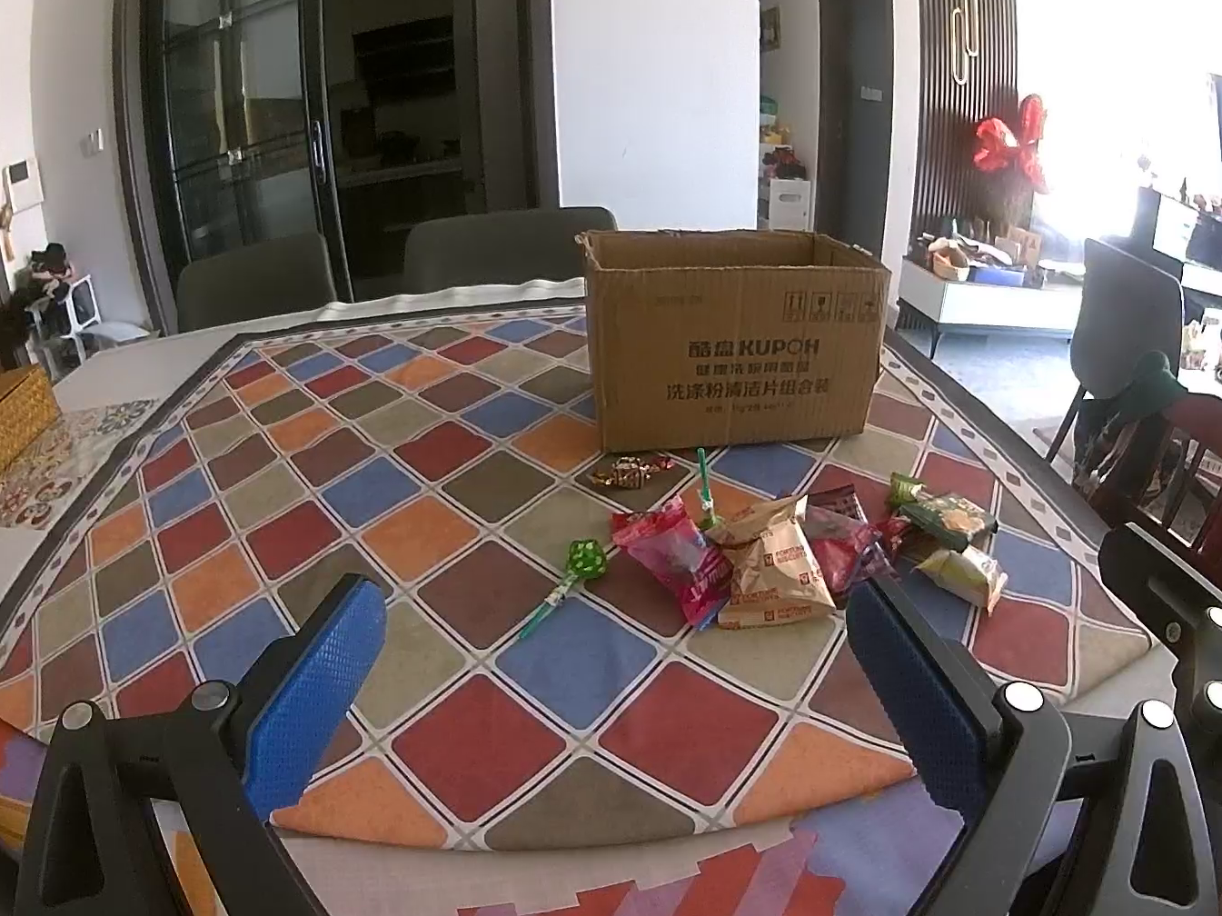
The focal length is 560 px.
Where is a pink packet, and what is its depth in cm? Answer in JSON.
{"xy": [665, 542], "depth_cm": 31.2}
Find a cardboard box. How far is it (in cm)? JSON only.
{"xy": [715, 337], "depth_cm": 39.4}
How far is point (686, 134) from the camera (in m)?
1.452
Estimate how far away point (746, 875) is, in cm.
17.2
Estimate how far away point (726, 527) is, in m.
0.322
